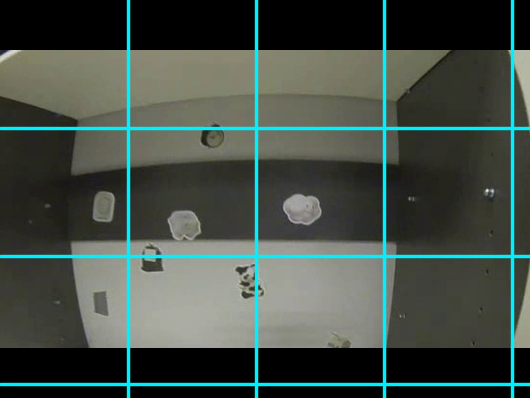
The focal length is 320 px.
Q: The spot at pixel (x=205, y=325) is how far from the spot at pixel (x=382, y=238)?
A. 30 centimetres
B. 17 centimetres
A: A.
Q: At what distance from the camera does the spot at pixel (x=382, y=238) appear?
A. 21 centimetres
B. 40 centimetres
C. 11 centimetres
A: B.
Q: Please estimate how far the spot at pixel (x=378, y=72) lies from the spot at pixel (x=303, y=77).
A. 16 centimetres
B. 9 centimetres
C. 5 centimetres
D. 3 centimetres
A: B.
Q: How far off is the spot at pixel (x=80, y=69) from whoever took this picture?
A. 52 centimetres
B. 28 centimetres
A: B.
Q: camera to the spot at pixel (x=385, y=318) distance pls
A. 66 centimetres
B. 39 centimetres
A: B.
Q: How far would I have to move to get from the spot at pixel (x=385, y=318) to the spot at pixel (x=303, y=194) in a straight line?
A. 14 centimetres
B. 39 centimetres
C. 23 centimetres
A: C.
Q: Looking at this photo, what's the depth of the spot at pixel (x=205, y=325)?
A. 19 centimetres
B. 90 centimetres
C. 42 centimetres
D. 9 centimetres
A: C.
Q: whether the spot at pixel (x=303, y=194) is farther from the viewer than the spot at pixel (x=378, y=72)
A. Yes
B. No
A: A.
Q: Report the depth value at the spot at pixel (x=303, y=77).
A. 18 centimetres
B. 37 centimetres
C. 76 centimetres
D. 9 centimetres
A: B.
